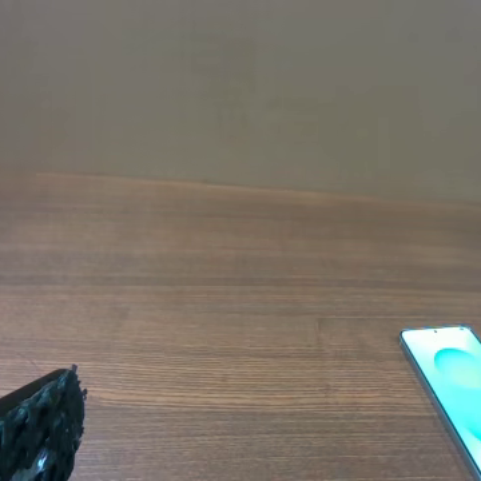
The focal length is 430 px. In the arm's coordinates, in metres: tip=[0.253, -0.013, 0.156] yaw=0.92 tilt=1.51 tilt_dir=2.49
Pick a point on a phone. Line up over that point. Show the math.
Phone: at (454, 362)
Spot straight below the gripper: below the image
Gap right in the image ≈ 0.149 m
Gap up in the image ≈ 0.186 m
Image right, in the arm's axes = (cos(yaw), sin(yaw)) = (cos(0.92), sin(0.92)) = (0.606, 0.796)
Image up, in the arm's axes = (-sin(yaw), cos(yaw)) = (-0.796, 0.606)
Move = gap right × image right + gap up × image up = 0.149 × (0.606, 0.796) + 0.186 × (-0.796, 0.606) = (-0.058, 0.231) m
Target = tip + move = (0.253, -0.013) + (-0.058, 0.231) = (0.195, 0.218) m
Distance to move = √((-0.058)² + 0.231²) = 0.238 m
Already lined up (within 0.02 m)? 0.238 ≥ 0.02, so no
